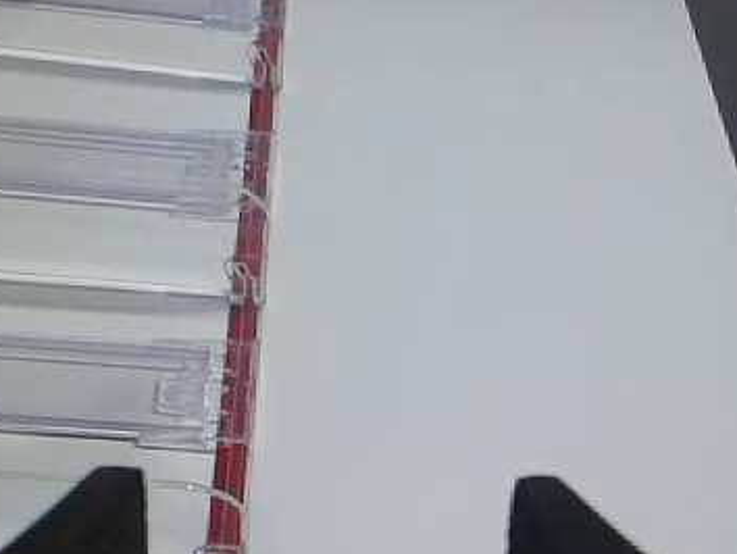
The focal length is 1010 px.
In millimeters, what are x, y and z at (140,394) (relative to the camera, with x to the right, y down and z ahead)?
(-75, 39, 331)

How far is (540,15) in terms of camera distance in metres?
0.492

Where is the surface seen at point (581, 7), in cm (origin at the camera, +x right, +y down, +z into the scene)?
(10.3, -13.0, 50.0)

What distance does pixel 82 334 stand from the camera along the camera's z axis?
343mm

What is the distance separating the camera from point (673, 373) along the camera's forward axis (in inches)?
14.45

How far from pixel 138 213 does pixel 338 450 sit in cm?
12.3

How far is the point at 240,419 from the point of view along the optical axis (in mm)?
330

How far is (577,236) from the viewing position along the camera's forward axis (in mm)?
403

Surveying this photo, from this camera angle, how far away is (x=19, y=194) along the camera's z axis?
379 millimetres

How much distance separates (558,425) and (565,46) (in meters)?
0.208

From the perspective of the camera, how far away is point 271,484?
12.50 inches

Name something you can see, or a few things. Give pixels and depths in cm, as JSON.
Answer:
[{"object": "red strip", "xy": [242, 471], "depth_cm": 31.8}]

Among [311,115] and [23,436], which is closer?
[23,436]

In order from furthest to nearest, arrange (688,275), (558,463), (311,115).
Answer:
(311,115) → (688,275) → (558,463)

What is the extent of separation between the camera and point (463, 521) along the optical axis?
318 mm

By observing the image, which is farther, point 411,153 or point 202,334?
point 411,153

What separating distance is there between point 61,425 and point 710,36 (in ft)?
1.765

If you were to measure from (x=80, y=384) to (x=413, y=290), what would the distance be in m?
0.124
